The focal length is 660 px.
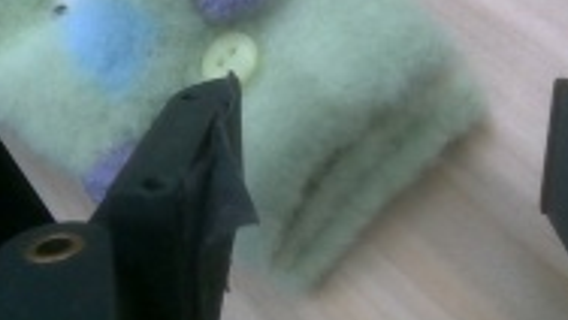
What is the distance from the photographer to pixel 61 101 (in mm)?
131

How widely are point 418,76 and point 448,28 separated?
0.084ft

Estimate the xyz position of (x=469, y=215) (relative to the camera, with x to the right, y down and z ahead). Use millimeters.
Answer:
(39, 11, 135)

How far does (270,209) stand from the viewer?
0.430 feet

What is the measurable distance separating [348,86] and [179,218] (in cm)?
6.1

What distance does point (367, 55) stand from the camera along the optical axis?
0.12 metres

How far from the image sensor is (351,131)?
128mm

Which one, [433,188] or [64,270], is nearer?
[64,270]

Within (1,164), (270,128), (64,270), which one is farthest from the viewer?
(1,164)

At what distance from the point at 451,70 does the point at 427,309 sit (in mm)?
50

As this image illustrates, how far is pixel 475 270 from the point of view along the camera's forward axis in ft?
0.43

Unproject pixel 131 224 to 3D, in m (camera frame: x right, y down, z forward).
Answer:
(-0.016, 0.006, 0.071)

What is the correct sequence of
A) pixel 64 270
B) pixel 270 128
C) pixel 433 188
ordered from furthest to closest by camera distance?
pixel 433 188
pixel 270 128
pixel 64 270

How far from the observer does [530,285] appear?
127 mm

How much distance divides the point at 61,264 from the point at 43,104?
73 mm

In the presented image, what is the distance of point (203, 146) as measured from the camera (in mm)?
81

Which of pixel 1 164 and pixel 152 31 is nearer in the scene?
pixel 152 31

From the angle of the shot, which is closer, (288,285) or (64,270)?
(64,270)

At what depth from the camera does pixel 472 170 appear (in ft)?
0.45

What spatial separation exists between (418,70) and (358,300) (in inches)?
1.93

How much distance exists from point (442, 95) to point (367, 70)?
0.077 ft

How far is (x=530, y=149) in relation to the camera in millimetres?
134

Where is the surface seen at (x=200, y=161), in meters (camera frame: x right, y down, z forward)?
(-0.010, 0.000, 0.079)
